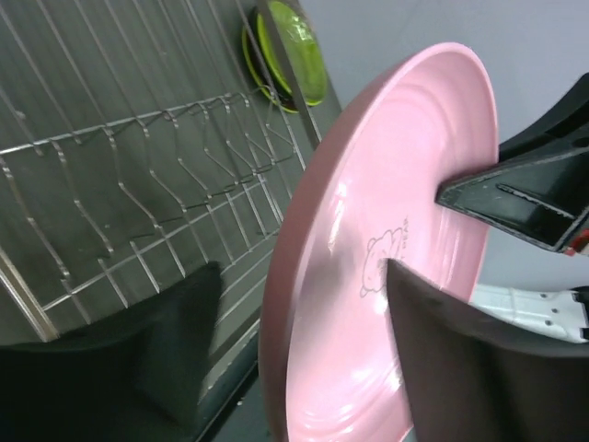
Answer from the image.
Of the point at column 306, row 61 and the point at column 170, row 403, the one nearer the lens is the point at column 170, row 403.
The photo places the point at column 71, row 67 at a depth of 31 centimeters.
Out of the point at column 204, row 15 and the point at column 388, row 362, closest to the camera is the point at column 388, row 362.
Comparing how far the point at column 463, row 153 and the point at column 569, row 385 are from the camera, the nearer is the point at column 569, row 385.
